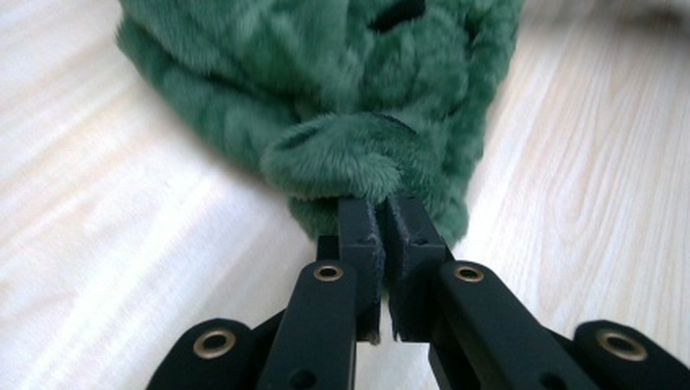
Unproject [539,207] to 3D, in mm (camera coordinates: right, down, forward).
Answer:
(99, 6, 179)

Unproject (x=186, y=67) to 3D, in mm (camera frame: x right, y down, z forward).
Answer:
(-69, -56, 154)

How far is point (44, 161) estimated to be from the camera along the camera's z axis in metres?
0.148

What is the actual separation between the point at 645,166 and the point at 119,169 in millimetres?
275

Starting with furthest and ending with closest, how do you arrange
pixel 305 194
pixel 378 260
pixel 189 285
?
pixel 189 285
pixel 305 194
pixel 378 260

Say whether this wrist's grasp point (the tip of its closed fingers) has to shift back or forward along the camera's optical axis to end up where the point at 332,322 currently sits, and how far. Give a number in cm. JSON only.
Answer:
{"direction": "back", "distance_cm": 5.5}

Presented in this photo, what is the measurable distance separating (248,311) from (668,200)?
0.228m

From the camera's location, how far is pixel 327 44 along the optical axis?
5.90 inches

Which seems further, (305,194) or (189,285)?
(189,285)

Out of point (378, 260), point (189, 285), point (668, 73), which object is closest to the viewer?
point (378, 260)

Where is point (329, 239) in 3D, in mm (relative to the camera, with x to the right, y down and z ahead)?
(-4, 12, 92)

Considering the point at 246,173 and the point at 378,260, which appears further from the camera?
the point at 246,173

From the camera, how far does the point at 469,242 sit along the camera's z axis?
0.540ft

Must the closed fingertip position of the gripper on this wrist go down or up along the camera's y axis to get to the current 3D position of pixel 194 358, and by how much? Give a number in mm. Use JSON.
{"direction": "down", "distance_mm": 18}

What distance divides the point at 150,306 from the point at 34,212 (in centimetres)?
6.1

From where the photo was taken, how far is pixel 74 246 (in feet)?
0.448

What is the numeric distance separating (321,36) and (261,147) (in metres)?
0.053

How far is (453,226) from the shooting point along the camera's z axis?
133 mm

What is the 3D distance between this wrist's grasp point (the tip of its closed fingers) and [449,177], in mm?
56

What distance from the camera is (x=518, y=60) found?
221mm

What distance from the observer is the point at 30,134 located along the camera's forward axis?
151mm

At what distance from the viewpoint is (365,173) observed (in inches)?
3.80

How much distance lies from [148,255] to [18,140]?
0.257 feet

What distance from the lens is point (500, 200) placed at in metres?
0.176

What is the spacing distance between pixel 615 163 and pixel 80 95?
28.1 cm

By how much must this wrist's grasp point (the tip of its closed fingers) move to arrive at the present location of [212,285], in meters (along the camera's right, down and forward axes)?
(-0.062, 0.028, 0.026)
